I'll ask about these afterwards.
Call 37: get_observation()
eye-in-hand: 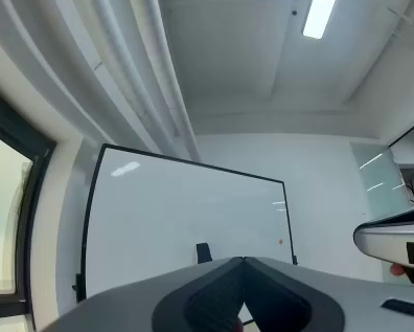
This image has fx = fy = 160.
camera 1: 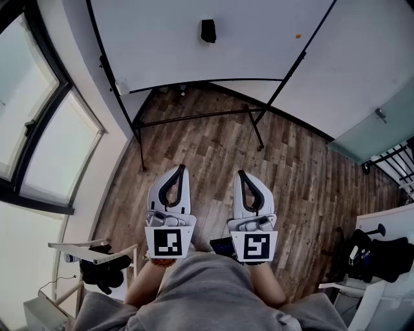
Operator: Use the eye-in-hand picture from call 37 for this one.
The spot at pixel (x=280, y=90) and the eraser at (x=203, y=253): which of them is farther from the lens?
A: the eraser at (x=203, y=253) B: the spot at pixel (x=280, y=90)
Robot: B: the spot at pixel (x=280, y=90)
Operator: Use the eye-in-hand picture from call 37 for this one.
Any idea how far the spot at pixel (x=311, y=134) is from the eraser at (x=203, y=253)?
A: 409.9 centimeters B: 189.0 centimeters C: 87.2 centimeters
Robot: B: 189.0 centimeters
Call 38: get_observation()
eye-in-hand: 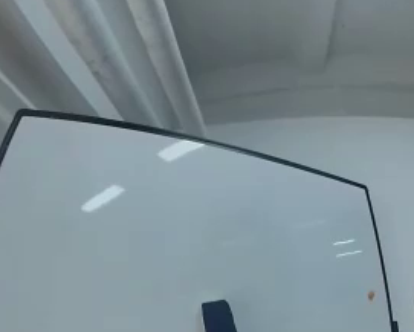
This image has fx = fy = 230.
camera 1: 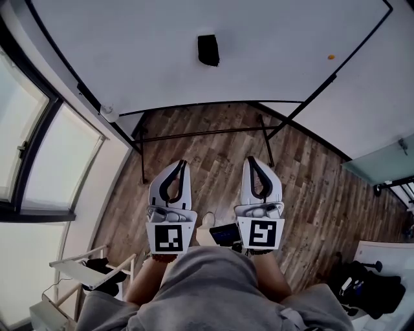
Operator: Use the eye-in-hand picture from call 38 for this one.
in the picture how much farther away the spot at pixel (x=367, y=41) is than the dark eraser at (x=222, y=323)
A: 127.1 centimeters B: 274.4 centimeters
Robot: A: 127.1 centimeters
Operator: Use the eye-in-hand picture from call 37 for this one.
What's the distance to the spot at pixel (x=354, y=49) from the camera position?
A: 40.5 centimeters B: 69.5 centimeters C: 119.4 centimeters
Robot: C: 119.4 centimeters
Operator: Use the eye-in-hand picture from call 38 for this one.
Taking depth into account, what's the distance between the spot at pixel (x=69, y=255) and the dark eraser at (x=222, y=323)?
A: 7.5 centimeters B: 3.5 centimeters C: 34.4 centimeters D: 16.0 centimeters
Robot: C: 34.4 centimeters
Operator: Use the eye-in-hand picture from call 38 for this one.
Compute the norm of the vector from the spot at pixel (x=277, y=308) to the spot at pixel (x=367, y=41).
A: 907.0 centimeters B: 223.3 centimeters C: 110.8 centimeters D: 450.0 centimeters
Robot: B: 223.3 centimeters
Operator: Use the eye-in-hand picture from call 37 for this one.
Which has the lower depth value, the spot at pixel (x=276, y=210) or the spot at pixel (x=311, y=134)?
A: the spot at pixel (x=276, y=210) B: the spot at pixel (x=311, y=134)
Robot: A: the spot at pixel (x=276, y=210)
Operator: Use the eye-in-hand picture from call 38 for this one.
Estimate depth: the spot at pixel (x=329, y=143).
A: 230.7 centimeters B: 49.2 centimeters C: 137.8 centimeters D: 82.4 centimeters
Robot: C: 137.8 centimeters
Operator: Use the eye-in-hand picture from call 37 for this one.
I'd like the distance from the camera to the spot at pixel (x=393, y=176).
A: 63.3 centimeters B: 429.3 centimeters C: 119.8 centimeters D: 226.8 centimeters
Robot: C: 119.8 centimeters
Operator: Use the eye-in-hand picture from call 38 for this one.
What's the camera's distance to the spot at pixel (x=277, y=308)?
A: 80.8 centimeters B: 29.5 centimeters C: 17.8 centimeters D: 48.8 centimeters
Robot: D: 48.8 centimeters
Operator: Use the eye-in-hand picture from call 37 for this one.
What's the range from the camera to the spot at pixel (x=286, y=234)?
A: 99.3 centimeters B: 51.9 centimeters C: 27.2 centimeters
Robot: A: 99.3 centimeters
